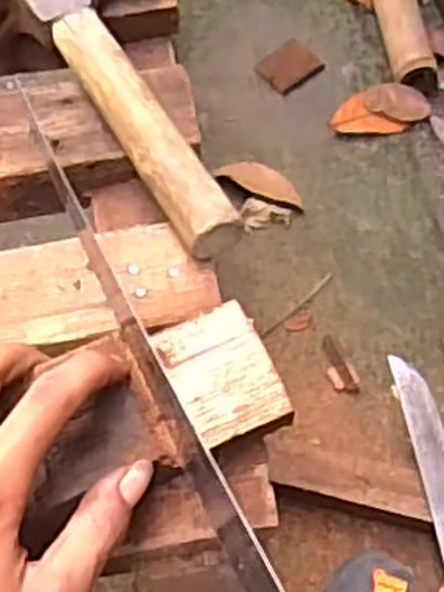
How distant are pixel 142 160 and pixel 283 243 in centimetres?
52.7

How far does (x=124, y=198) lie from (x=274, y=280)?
46.0 cm

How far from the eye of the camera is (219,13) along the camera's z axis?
3.813 ft

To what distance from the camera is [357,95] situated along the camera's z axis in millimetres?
1060

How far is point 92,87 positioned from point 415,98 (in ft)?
2.146

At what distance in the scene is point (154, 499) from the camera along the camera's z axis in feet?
1.265

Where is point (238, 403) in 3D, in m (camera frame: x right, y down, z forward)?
(0.007, 0.046, 0.384)

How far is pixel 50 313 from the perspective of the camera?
1.423 feet

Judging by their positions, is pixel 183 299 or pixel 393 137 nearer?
pixel 183 299

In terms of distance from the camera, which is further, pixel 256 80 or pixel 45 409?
pixel 256 80

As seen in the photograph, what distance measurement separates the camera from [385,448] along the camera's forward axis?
0.850m

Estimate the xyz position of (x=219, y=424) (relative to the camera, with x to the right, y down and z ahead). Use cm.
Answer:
(-0.1, 5.5, 37.9)

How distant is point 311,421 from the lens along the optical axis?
867 mm

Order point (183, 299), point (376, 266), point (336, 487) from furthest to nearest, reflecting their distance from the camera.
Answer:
point (376, 266) → point (336, 487) → point (183, 299)

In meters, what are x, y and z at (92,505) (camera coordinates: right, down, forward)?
(-0.049, 0.079, 0.335)

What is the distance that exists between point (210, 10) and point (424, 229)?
16.36 inches

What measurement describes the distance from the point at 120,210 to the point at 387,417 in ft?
1.505

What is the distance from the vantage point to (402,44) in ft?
3.572

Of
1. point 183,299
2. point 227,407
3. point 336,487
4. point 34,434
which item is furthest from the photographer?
point 336,487

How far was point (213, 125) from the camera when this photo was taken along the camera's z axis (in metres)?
1.061

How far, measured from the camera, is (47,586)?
314 mm

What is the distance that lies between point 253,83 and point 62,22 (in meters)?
0.609
